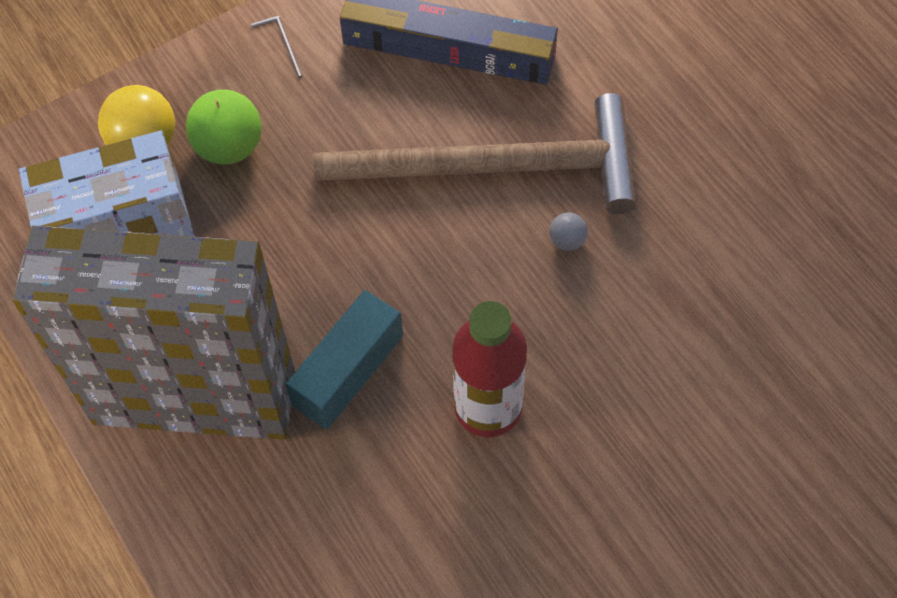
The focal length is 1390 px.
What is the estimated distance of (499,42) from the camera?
1.257 meters

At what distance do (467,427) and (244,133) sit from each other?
0.326 metres

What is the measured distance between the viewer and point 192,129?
1.211m

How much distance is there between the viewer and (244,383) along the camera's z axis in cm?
103.1

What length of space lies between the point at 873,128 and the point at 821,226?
4.63 inches

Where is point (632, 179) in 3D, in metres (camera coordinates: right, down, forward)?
(0.160, -0.104, 1.213)

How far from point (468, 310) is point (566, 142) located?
178 mm

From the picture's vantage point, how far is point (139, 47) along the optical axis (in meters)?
2.439

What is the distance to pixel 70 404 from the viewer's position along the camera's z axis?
45.15 inches

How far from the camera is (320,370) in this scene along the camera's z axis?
1106 mm

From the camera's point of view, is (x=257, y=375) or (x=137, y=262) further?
(x=257, y=375)

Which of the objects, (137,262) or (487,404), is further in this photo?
(487,404)

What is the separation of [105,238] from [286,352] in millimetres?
197

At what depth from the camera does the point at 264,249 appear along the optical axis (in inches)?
47.67

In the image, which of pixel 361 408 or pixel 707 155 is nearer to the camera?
pixel 361 408

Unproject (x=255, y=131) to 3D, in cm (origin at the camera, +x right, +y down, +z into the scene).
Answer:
(-16.9, -14.7, 122.0)

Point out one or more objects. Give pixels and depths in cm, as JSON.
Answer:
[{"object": "block", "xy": [345, 359], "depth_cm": 111.1}, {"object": "hex key", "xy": [285, 39], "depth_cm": 131.0}]

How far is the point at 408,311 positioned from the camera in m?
1.181
